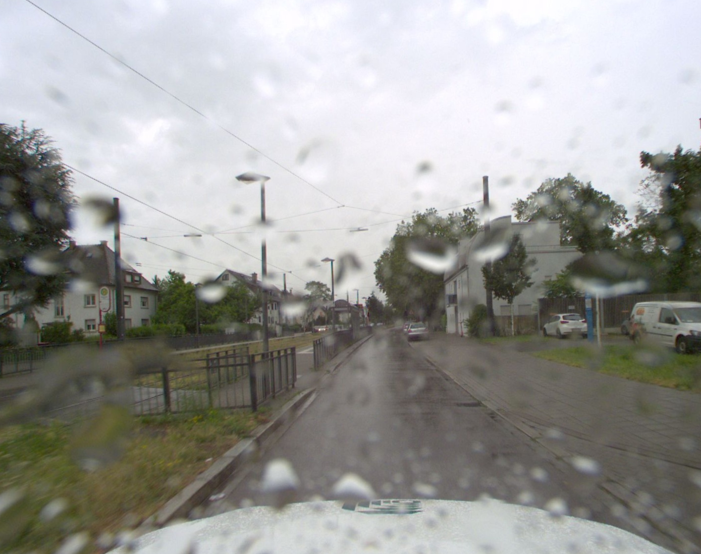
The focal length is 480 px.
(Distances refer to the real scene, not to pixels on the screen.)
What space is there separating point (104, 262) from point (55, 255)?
34.3 m

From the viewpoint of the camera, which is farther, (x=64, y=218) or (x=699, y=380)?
(x=64, y=218)

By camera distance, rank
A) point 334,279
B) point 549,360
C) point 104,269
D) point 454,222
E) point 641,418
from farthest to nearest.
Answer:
point 454,222
point 104,269
point 334,279
point 549,360
point 641,418

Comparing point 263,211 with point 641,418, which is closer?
point 641,418

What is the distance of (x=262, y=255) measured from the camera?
10127 millimetres

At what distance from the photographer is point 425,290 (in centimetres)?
6687

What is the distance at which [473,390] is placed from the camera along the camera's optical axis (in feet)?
34.1

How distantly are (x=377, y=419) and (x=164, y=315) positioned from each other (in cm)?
5952

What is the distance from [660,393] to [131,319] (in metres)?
61.7

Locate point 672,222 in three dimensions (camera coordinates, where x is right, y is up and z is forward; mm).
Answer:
(7381, 1208, 10717)

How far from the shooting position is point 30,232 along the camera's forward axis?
29.1 m

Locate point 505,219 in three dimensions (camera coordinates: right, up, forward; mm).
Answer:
(12285, 4333, 37588)

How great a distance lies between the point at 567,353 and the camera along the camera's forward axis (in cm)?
1621

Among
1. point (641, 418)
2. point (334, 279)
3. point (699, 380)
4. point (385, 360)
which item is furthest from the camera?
point (334, 279)

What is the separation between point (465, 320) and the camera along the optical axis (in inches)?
1575

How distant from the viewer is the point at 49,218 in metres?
26.8

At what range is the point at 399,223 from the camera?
65.5 m

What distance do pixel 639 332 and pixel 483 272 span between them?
41.7ft

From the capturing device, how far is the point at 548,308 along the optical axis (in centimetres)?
3124

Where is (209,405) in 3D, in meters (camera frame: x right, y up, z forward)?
(-2.13, -1.96, 7.37)

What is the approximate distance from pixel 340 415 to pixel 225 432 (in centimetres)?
209

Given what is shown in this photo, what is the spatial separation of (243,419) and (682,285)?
1394 inches
